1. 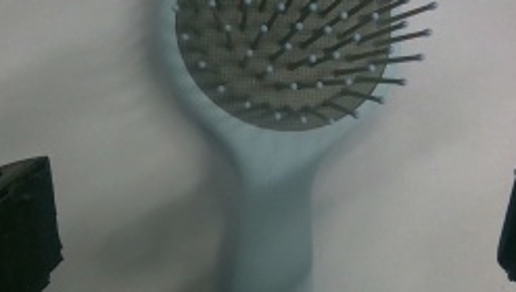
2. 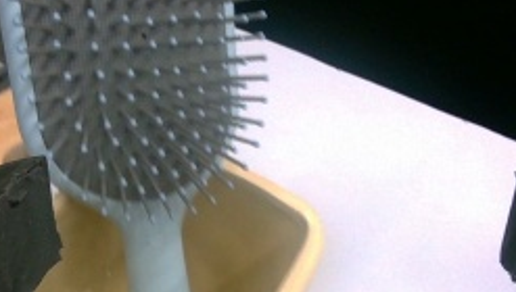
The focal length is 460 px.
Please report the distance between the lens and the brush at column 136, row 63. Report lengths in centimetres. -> ~11.8 centimeters
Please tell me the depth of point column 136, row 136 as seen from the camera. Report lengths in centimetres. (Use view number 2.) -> ~12.5 centimeters
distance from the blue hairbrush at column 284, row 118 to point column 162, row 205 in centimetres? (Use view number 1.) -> ~4.7 centimeters
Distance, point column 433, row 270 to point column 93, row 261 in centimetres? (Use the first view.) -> ~11.0 centimeters
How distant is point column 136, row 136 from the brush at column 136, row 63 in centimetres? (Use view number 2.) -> ~2.0 centimeters
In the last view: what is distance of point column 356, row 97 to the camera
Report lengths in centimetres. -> ~42.5 centimeters
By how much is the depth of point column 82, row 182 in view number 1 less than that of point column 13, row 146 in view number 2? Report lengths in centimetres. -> 19.8 centimeters
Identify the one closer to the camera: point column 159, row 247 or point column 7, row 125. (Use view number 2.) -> point column 159, row 247
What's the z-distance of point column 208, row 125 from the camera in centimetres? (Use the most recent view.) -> ~14.2 centimeters
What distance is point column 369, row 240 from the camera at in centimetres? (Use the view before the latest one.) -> ~14.9 centimeters
